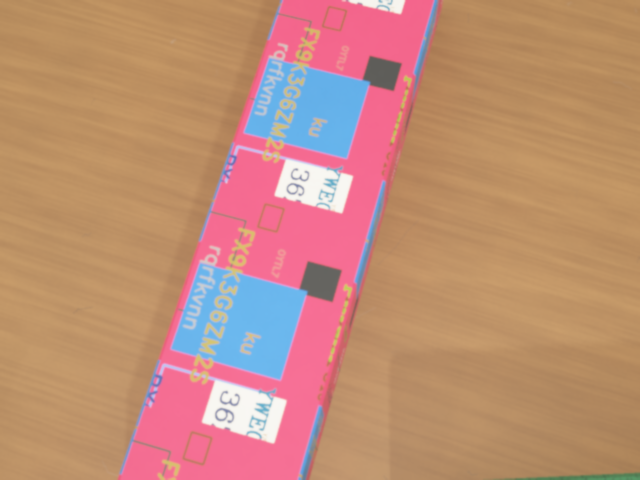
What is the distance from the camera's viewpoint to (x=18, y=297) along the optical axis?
0.931ft

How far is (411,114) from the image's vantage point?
0.29m

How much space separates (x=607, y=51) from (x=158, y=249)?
0.16 meters

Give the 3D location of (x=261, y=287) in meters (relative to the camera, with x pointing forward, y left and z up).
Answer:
(0.246, 0.016, -0.013)

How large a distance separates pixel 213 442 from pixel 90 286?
0.251ft

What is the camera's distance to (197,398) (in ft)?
0.78

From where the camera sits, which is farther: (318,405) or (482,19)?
(482,19)

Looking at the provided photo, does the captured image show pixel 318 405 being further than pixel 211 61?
No

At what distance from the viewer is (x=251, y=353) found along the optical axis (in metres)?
0.24

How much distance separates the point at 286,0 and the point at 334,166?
0.180 ft

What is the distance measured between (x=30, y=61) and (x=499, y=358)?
0.595 feet

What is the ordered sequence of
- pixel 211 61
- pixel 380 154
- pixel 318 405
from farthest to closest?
pixel 211 61 > pixel 380 154 > pixel 318 405

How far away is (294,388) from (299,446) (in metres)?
0.01

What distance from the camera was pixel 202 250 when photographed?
0.818 ft

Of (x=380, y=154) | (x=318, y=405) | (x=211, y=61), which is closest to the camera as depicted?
(x=318, y=405)

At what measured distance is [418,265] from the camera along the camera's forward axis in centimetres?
28.3

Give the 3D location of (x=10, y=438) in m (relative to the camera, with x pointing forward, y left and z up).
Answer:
(0.271, 0.091, -0.058)

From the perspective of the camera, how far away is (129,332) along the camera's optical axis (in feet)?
0.92

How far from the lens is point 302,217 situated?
0.25 m

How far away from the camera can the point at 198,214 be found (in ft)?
0.95

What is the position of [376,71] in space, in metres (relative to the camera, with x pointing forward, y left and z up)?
(0.264, -0.016, 0.048)

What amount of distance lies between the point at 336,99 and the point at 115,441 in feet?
0.39
